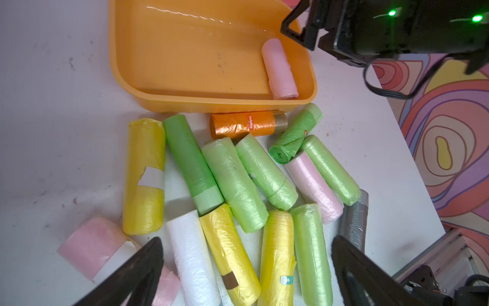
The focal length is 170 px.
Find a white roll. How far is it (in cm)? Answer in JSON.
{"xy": [193, 259], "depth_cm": 22.5}
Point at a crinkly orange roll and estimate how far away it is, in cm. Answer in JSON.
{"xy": [243, 126], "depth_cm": 30.1}
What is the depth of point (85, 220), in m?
0.225
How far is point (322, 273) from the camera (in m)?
0.271
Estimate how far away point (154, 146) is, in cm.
23.8
